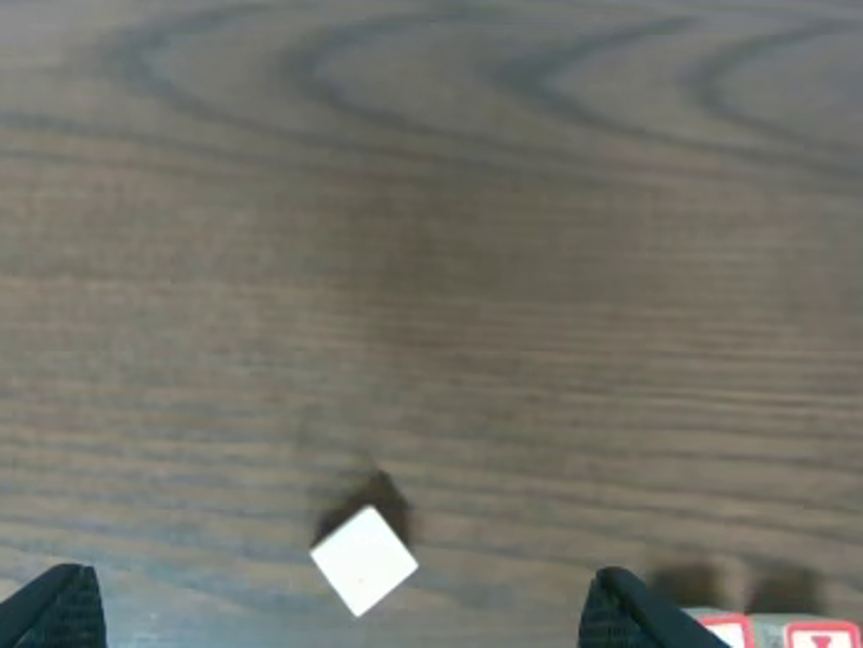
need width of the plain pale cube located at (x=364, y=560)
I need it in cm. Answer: 3.0cm
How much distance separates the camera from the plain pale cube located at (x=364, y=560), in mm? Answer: 308mm
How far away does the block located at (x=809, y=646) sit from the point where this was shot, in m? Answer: 0.309m
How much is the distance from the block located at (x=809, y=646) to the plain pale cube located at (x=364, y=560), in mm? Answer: 177mm
